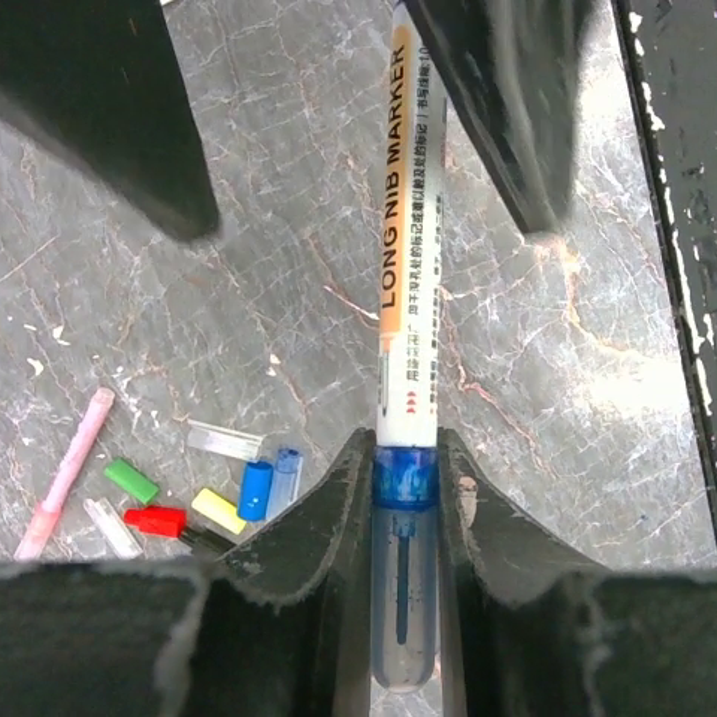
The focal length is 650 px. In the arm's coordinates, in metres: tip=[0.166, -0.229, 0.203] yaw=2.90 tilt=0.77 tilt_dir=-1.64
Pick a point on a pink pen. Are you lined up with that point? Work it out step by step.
Pink pen: at (47, 516)
Where the gripper would land if it went straight down: (470, 350)
Gap right in the image ≈ -0.243 m
Gap up in the image ≈ -0.097 m
Image right, in the arm's axes = (cos(yaw), sin(yaw)) = (cos(2.90), sin(2.90)) = (-0.971, 0.239)
Image up, in the arm's axes = (-sin(yaw), cos(yaw)) = (-0.239, -0.971)
Move = gap right · image right + gap up · image up = -0.243 · (-0.971, 0.239) + (-0.097) · (-0.239, -0.971) = (0.259, 0.036) m
Target = tip + move = (0.166, -0.229) + (0.259, 0.036) = (0.425, -0.193) m
Length of the move = √(0.259² + 0.036²) = 0.261 m
Lined up (within 0.02 m)? 0.261 ≥ 0.02, so no
